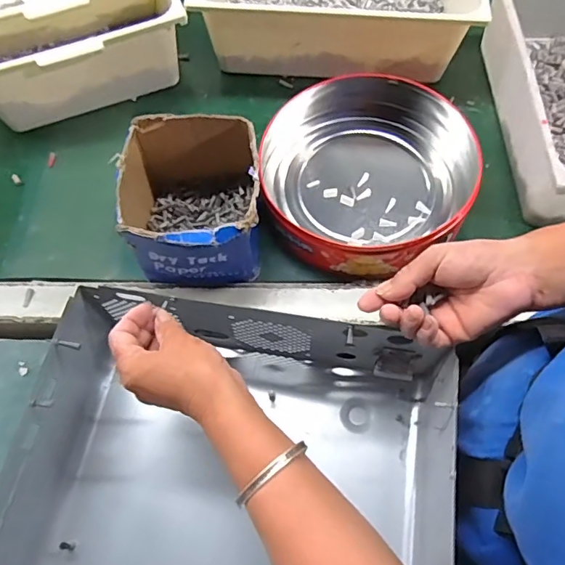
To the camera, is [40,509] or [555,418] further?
[40,509]

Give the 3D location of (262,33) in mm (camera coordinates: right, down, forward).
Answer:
(-25, -310, 614)

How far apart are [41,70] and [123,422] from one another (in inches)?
16.11

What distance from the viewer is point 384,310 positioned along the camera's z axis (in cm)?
37.3

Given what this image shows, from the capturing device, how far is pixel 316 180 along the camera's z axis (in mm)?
603

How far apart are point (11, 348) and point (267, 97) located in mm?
451

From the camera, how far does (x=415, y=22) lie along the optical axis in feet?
1.874

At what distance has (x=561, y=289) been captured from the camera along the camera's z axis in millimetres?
340

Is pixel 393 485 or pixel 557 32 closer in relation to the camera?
pixel 393 485

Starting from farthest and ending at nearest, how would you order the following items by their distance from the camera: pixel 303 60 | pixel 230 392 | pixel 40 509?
pixel 303 60 → pixel 40 509 → pixel 230 392

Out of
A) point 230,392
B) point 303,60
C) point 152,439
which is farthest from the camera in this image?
point 303,60

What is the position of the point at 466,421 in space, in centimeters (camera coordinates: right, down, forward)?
(14.5, 11.0, 38.9)

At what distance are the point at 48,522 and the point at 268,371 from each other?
0.769ft

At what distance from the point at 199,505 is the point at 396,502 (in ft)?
0.590

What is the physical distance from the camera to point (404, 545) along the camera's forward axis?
1.423ft

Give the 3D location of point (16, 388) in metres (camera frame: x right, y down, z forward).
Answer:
(-0.272, 0.109, 0.504)

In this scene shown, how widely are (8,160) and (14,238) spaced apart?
12.3cm

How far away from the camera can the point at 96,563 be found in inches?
16.84

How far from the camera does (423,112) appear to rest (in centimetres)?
64.0

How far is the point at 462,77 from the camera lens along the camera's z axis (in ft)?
2.175

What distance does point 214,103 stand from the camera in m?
0.662

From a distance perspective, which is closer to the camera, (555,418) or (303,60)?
(555,418)

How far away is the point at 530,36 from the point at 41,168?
694 millimetres
